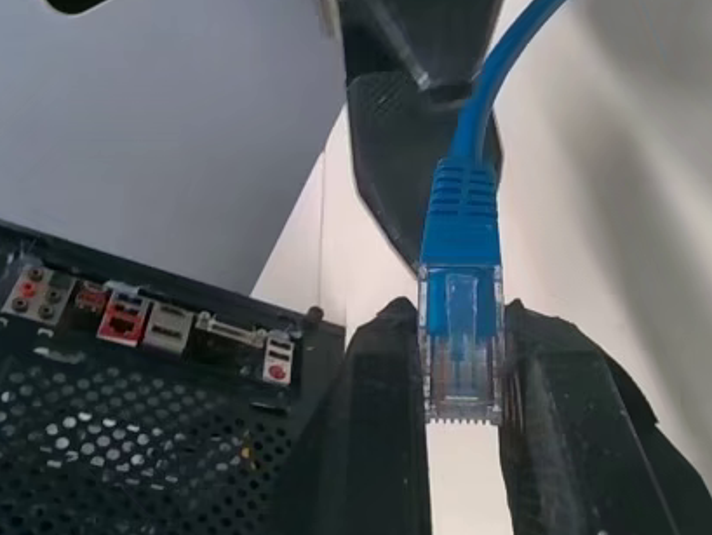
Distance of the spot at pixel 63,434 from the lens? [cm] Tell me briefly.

Close to 28.9 centimetres.

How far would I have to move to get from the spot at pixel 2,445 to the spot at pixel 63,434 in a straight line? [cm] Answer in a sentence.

I'd say 2.2 centimetres.

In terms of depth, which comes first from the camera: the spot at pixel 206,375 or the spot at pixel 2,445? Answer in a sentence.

It's the spot at pixel 2,445.

